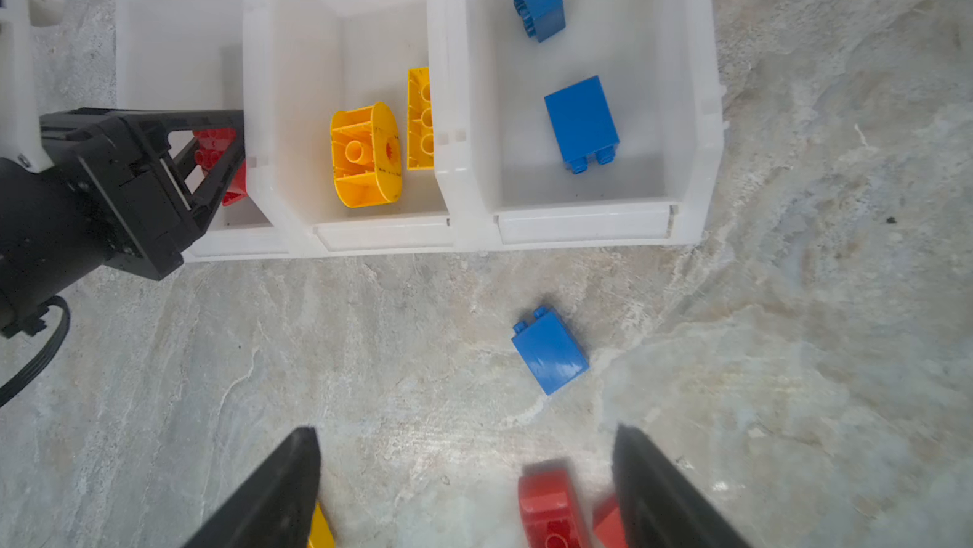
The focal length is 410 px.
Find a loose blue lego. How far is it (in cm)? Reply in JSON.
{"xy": [548, 349], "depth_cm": 25.4}
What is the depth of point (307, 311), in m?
0.325
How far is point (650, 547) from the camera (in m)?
0.077
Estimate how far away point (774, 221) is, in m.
0.233
